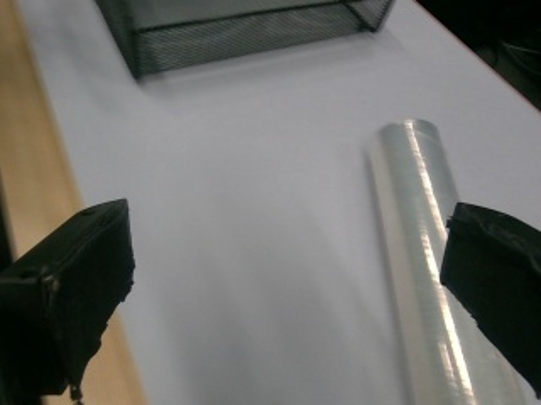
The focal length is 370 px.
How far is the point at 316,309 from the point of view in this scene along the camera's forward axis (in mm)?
267

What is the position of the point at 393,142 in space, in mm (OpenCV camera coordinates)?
(100, -49, 307)

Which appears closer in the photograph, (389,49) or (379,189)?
(379,189)

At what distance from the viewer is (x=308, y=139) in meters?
0.355

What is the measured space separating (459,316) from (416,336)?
29mm

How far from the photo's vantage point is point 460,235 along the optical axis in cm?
8.7

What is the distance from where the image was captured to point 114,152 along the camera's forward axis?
0.980 ft

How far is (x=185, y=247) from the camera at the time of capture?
0.884 ft

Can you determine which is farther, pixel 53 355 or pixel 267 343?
pixel 267 343

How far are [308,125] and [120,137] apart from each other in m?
0.176

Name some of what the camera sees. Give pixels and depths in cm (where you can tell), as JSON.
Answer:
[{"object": "mesh basket", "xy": [247, 27]}, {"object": "roll", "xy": [420, 245], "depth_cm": 25.9}]

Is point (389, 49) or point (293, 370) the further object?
point (389, 49)

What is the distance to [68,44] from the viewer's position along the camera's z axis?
35.3 cm

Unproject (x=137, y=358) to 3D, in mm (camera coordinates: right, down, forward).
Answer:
(-83, 98, 223)

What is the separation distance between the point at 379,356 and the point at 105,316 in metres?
0.230

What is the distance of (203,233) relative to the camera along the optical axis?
0.278 meters

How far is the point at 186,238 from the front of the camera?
0.273 meters

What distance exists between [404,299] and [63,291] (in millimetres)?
242
